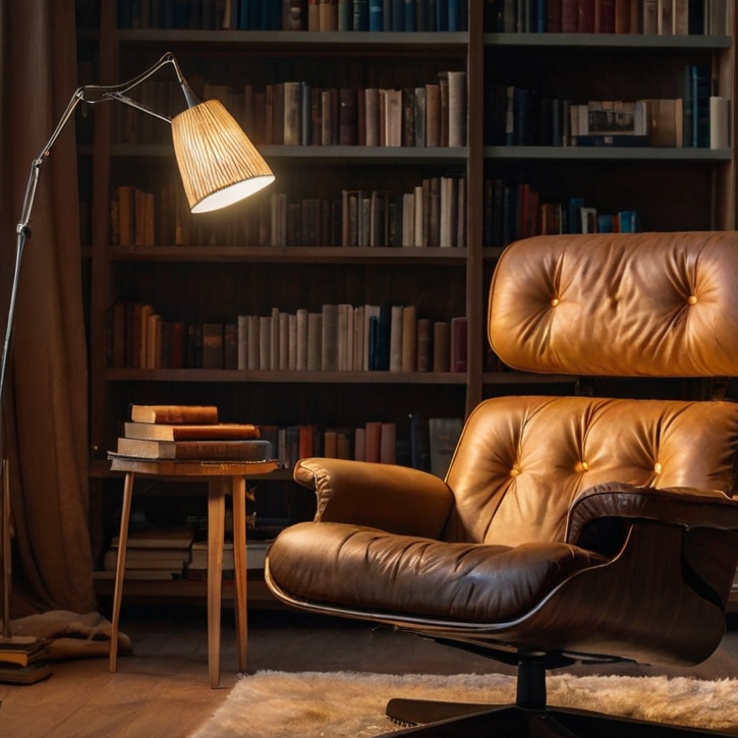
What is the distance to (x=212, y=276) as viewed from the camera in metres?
4.22

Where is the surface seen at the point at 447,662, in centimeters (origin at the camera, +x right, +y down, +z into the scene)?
(20, 74, 336)

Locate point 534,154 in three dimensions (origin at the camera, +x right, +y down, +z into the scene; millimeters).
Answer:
(489, -634, 3890)

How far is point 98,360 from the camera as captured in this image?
387 cm

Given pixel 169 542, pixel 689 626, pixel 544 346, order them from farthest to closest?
pixel 169 542 → pixel 544 346 → pixel 689 626

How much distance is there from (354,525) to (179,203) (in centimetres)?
173

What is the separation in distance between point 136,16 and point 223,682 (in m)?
2.01

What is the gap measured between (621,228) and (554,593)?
2.11 m

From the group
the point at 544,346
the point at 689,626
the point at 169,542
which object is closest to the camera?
the point at 689,626

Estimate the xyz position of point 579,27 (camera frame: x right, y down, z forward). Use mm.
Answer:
(628, -1017, 3924)

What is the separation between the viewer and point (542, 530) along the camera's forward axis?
2.67 metres

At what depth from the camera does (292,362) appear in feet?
12.9

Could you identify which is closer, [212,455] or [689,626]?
[689,626]

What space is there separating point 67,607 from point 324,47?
1.83m

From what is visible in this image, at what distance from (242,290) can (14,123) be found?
914mm

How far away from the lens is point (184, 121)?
3.04 m

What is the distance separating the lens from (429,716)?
2576mm

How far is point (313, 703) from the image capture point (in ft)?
9.09

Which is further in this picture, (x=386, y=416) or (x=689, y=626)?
(x=386, y=416)

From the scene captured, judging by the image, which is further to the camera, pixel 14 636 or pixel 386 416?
pixel 386 416

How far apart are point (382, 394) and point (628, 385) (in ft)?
2.53

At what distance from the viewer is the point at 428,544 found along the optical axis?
2.23 m

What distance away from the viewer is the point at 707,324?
2644 millimetres
